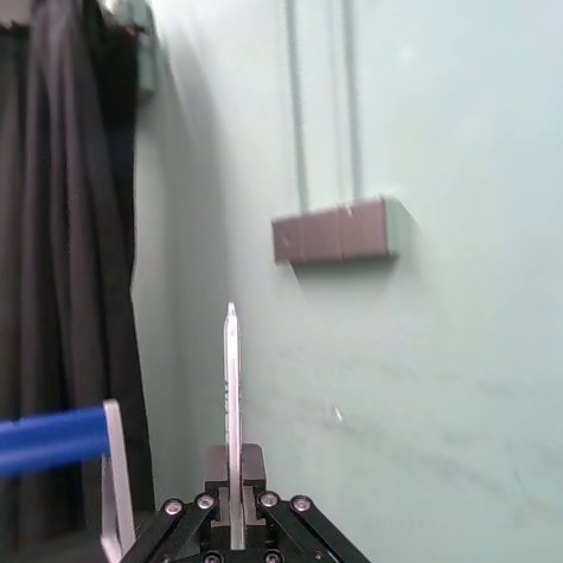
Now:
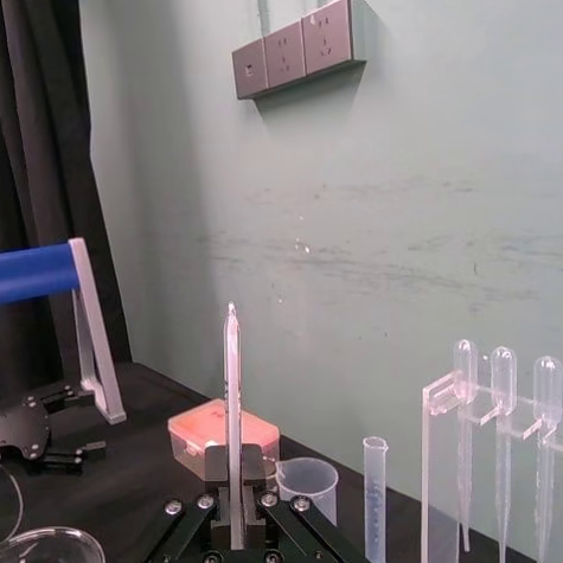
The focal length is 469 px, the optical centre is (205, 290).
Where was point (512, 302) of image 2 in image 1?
[559, 522]
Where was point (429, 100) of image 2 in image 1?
[462, 300]
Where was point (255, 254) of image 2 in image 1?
[285, 408]
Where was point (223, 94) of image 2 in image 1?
[262, 250]
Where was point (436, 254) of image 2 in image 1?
[473, 450]
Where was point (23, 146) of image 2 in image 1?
[70, 287]
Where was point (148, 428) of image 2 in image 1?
out of view
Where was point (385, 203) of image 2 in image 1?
[419, 388]
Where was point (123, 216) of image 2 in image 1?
[157, 341]
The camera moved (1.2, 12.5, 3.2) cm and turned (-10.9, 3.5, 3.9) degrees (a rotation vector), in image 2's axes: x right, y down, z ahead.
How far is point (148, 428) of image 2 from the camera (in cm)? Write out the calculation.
Match in image 1: out of view, so can't triangulate
Depth ≈ 67.8 cm
